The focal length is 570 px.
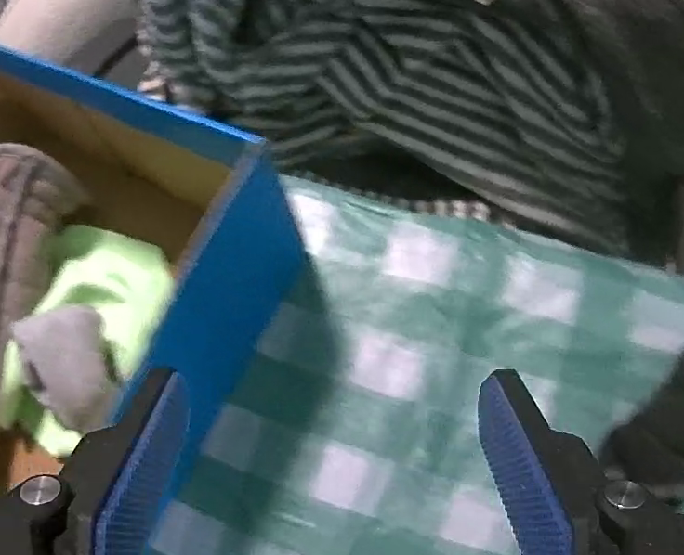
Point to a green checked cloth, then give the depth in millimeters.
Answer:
(448, 303), 290 millimeters

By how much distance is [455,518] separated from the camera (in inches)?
10.02

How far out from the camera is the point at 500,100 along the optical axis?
1.495ft

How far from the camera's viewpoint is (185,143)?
0.227 meters

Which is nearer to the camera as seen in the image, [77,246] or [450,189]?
[77,246]

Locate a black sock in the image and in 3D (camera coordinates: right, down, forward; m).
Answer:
[663,414], at (0.146, 0.064, 0.227)

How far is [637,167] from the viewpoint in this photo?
41.6 cm

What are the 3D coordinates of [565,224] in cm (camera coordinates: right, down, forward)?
(20.7, -4.7, 50.2)

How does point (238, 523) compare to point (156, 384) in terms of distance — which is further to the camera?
point (238, 523)

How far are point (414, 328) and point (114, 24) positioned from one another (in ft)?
1.435

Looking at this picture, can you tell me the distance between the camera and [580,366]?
10.69 inches

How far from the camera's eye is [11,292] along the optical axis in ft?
0.905

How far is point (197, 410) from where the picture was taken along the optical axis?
9.89 inches

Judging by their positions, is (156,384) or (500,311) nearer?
(156,384)

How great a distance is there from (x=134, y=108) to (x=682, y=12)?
1.078 feet

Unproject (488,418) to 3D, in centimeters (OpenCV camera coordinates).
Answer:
(3.0, 2.9, 11.5)

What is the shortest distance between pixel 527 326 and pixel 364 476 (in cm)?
11.0

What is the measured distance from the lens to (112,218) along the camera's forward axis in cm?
32.3

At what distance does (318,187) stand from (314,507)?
172mm
